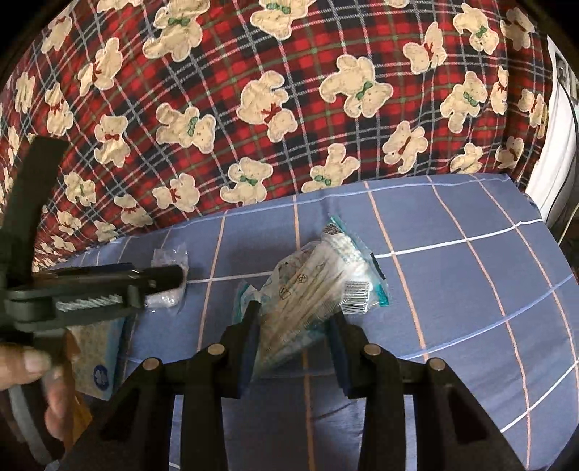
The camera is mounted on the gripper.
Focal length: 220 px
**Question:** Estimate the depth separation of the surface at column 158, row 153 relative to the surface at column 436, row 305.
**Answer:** 62 mm

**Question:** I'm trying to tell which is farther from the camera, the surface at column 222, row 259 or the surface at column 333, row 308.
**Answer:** the surface at column 222, row 259

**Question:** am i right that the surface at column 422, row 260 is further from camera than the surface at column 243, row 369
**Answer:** yes

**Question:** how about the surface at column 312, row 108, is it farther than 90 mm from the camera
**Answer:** yes

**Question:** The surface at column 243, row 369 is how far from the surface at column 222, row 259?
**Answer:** 169 mm

